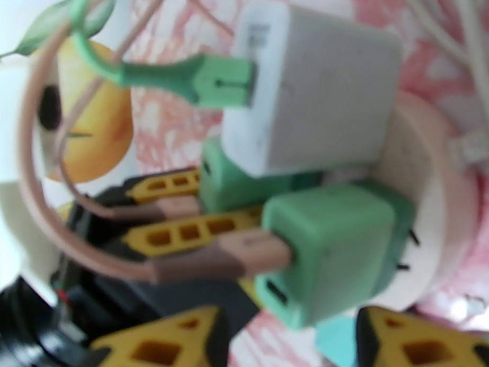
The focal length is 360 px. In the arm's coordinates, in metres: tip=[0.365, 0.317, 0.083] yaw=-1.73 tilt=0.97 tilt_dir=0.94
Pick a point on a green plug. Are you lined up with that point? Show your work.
Green plug: at (211, 81)
Where the gripper would land if lowered vertically: (408, 275)
Gap right in the image ≈ -0.023 m
Gap up in the image ≈ 0.068 m
Image right, in the arm's axes = (cos(yaw), sin(yaw)) = (cos(-1.73), sin(-1.73)) = (-0.159, -0.987)
Image up, in the arm's axes = (-sin(yaw), cos(yaw)) = (0.987, -0.159)
Move = gap right · image right + gap up · image up = -0.023 · (-0.159, -0.987) + 0.068 · (0.987, -0.159) = (0.071, 0.012) m
New position = tip + move = (0.365, 0.317) + (0.071, 0.012) = (0.436, 0.329) m
Distance to move = √(0.071² + 0.012²) = 0.072 m
Lined up (within 0.02 m)? 0.072 ≥ 0.02, so no
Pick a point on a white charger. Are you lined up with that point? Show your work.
White charger: at (326, 79)
Where the gripper would land if lowered vertically: (408, 275)
Gap right in the image ≈ -0.009 m
Gap up in the image ≈ 0.068 m
Image right, in the arm's axes = (cos(yaw), sin(yaw)) = (cos(-1.73), sin(-1.73)) = (-0.159, -0.987)
Image up, in the arm's axes = (-sin(yaw), cos(yaw)) = (0.987, -0.159)
Move = gap right · image right + gap up · image up = -0.009 · (-0.159, -0.987) + 0.068 · (0.987, -0.159) = (0.069, -0.002) m
New position = tip + move = (0.365, 0.317) + (0.069, -0.002) = (0.434, 0.315) m
Distance to move = √(0.069² + (-0.002)²) = 0.069 m
Lined up (within 0.02 m)? 0.069 ≥ 0.02, so no
